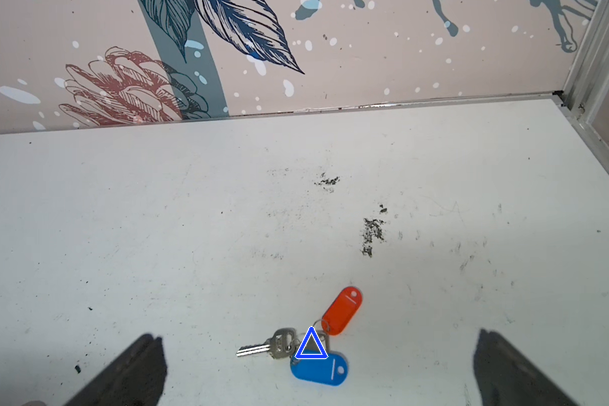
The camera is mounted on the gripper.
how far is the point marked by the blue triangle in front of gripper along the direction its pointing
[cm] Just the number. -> 13.9
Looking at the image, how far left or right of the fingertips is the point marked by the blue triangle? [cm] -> left 0.6
